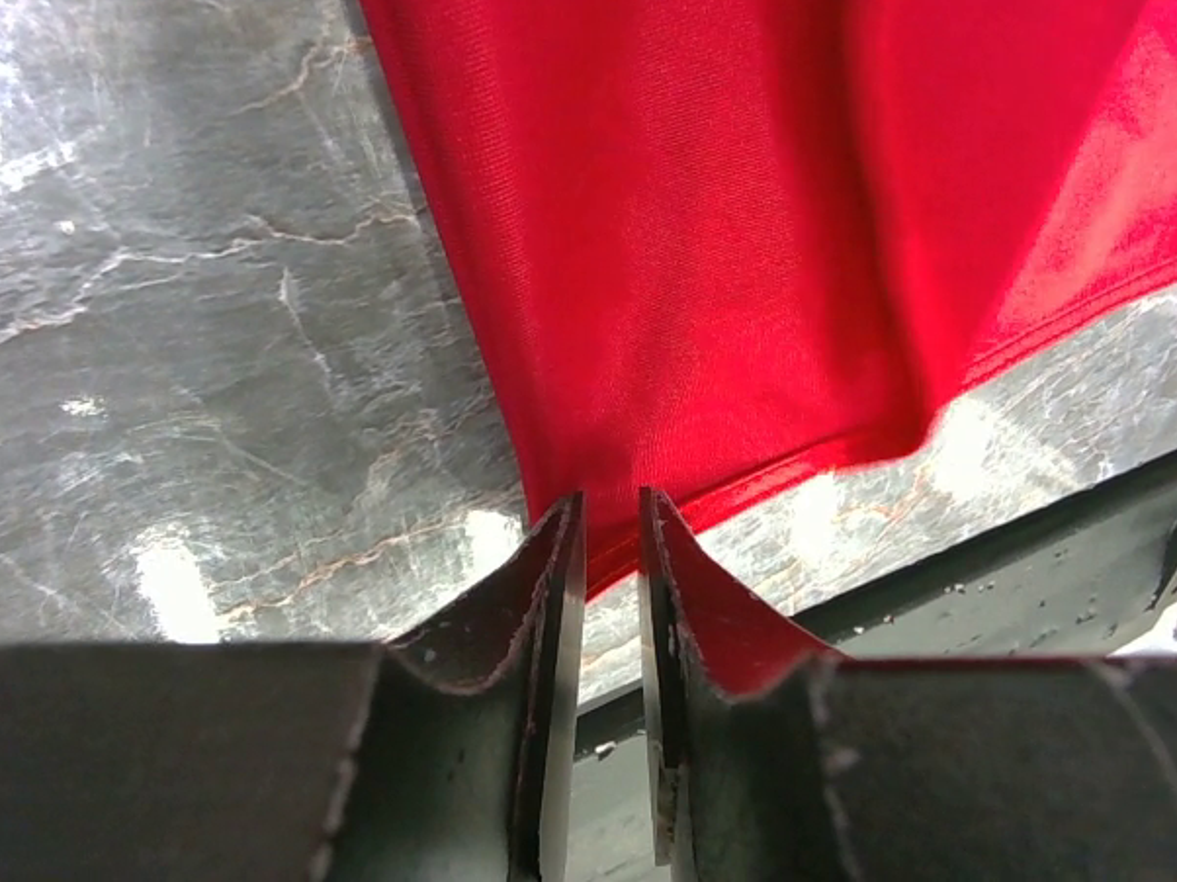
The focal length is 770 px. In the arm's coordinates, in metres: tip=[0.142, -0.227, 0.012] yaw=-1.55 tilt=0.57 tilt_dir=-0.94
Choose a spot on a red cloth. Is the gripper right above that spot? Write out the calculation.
Red cloth: at (765, 196)
Where the gripper would land: (601, 501)
Offset right in the picture ≈ 0.033 m
Offset up in the picture ≈ 0.056 m
Picture right, in the arm's axes = (cos(yaw), sin(yaw)) = (cos(-1.55), sin(-1.55)) = (0.021, -1.000)
Picture up, in the arm's axes = (-sin(yaw), cos(yaw)) = (1.000, 0.021)
Move = offset right × picture right + offset up × picture up = 0.033 × (0.021, -1.000) + 0.056 × (1.000, 0.021) = (0.057, -0.032) m
Goal = tip + move = (0.142, -0.227) + (0.057, -0.032) = (0.199, -0.259) m
Length of the move = √(0.057² + (-0.032)²) = 0.065 m
Lined up (within 0.02 m)? 0.065 ≥ 0.02, so no
